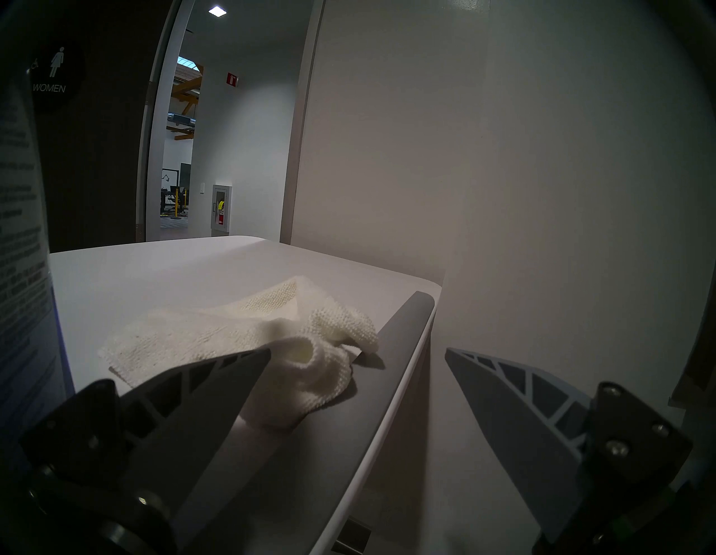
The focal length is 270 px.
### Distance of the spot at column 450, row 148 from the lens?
About 21.0 in.

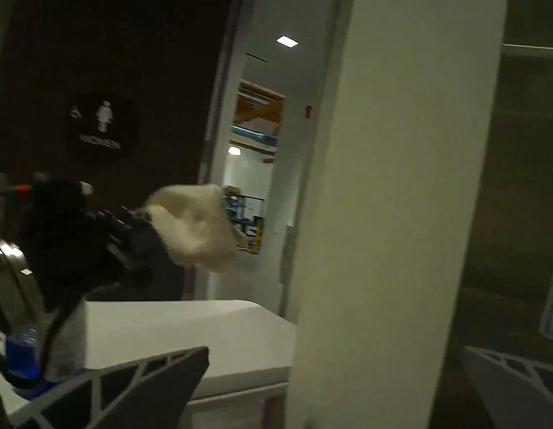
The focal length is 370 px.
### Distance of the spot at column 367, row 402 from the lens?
About 16.5 in.

